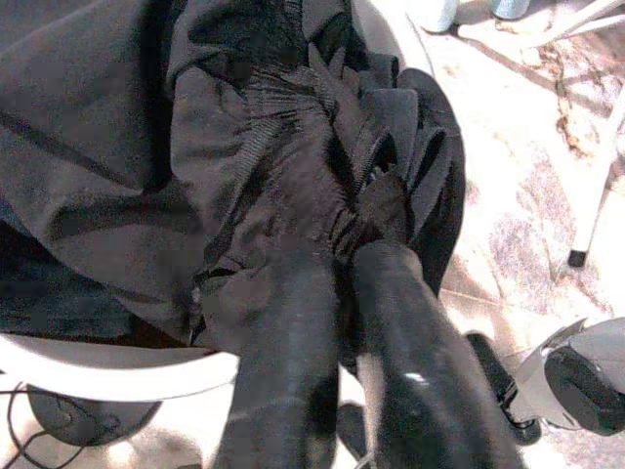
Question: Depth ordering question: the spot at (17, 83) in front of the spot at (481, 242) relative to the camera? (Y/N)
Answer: Y

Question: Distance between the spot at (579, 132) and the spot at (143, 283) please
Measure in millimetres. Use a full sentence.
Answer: The actual distance between the spot at (579, 132) and the spot at (143, 283) is close to 880mm.

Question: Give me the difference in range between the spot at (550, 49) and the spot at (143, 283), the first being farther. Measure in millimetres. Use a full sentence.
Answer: The extra depth of the spot at (550, 49) over the spot at (143, 283) is 627mm.

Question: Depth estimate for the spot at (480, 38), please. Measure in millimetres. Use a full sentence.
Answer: From where the picture was taken, the spot at (480, 38) is about 850mm away.

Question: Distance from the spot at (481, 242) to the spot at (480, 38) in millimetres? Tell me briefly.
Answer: Straight-line distance, the spot at (480, 38) to the spot at (481, 242): 454mm.

